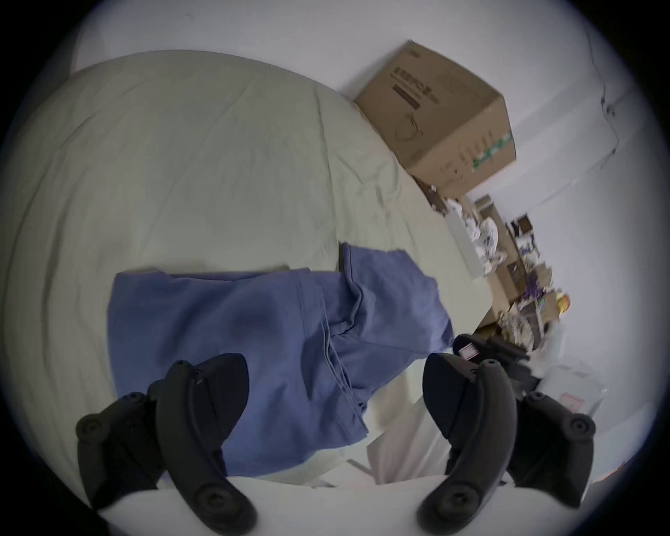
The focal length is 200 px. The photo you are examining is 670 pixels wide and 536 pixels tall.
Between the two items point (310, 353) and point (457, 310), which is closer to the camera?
point (310, 353)

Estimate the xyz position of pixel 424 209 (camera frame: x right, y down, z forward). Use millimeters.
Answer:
(287, -191, 580)

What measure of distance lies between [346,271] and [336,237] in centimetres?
5.7

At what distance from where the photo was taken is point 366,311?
21.6 cm

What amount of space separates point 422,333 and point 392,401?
0.102 m

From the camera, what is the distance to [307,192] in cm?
27.7

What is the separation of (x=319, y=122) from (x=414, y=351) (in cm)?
54.1

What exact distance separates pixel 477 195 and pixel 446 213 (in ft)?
5.849

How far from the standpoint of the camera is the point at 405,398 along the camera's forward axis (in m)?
0.232

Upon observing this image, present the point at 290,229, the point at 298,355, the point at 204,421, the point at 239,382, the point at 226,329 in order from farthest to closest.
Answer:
the point at 290,229, the point at 298,355, the point at 226,329, the point at 239,382, the point at 204,421

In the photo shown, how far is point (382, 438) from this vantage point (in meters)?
0.182

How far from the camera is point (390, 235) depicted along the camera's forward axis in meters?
0.368

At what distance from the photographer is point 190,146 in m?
0.184

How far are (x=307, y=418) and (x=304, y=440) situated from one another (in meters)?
0.023

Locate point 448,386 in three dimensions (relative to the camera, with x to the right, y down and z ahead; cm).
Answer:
(5.1, 5.3, 7.0)

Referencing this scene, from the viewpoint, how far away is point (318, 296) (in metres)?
0.197

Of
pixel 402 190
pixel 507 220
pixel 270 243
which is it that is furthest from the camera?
pixel 507 220

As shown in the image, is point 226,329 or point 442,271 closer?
point 226,329

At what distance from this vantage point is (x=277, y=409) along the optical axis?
0.137 m

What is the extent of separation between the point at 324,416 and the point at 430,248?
1.476 ft

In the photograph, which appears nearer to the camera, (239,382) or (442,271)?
(239,382)

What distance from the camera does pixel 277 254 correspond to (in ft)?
0.684

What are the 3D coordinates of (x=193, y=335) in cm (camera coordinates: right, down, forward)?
(-10.9, 5.1, 12.2)
